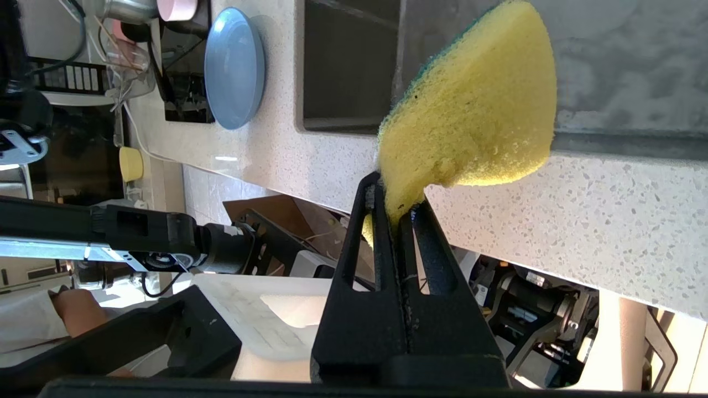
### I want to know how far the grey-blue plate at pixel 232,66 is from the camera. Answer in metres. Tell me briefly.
Roughly 0.638 m from the viewpoint.

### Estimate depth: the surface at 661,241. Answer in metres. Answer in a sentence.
It's about 0.239 m away.

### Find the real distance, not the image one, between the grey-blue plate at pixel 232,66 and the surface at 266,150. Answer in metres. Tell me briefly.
Somewhere around 0.174 m.

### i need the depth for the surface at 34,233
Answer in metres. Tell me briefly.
Looks like 0.444 m.

